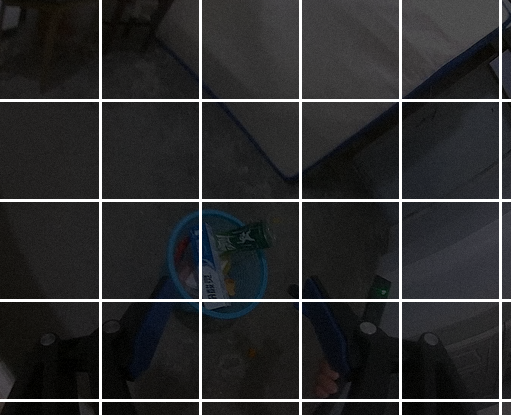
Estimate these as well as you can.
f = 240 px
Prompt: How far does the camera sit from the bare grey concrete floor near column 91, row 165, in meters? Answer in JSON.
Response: {"value_m": 0.600}

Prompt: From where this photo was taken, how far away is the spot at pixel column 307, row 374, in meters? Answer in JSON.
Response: {"value_m": 0.742}

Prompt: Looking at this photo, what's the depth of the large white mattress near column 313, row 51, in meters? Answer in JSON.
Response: {"value_m": 0.874}

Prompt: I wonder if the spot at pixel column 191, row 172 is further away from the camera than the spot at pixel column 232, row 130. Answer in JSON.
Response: {"value": false}

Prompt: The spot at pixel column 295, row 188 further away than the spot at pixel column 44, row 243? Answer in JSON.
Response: {"value": true}

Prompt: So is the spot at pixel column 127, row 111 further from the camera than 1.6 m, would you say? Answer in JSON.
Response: {"value": false}

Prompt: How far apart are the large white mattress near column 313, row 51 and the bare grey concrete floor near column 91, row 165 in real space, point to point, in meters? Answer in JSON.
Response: {"value_m": 1.010}

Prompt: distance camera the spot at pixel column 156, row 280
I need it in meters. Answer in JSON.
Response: {"value_m": 0.587}

